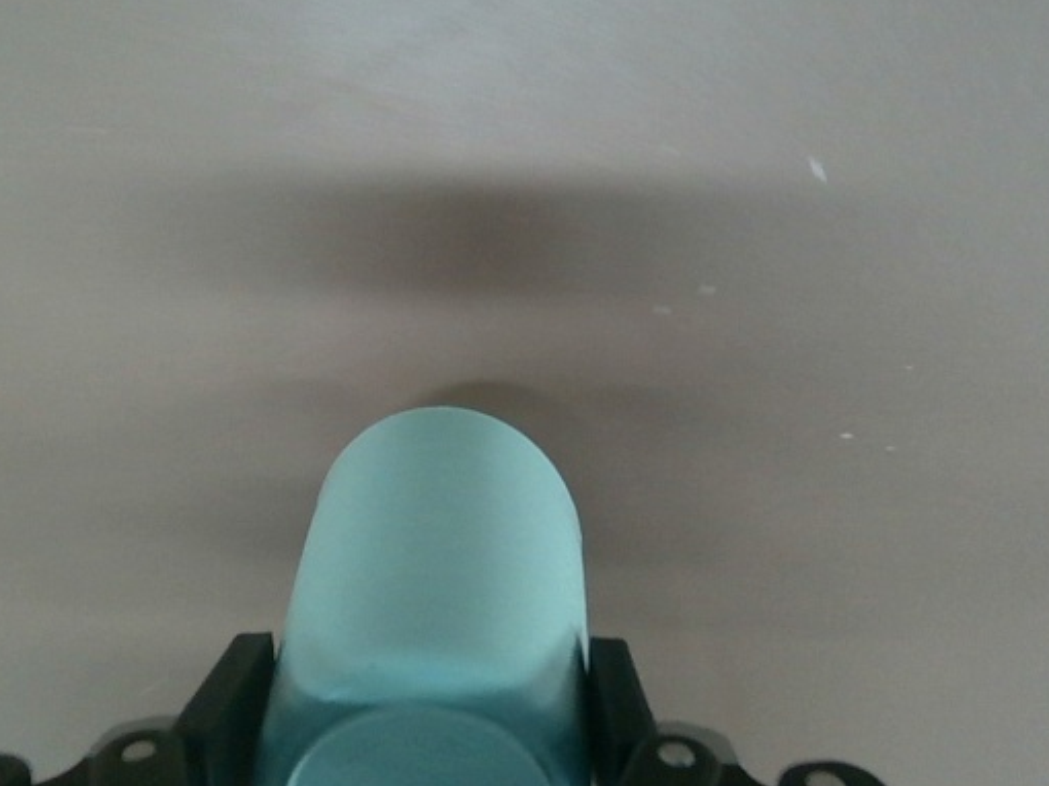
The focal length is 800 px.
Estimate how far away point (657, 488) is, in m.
0.241
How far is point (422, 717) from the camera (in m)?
0.123
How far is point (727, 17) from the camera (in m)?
0.197
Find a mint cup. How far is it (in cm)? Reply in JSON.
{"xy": [422, 743], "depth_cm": 12.4}
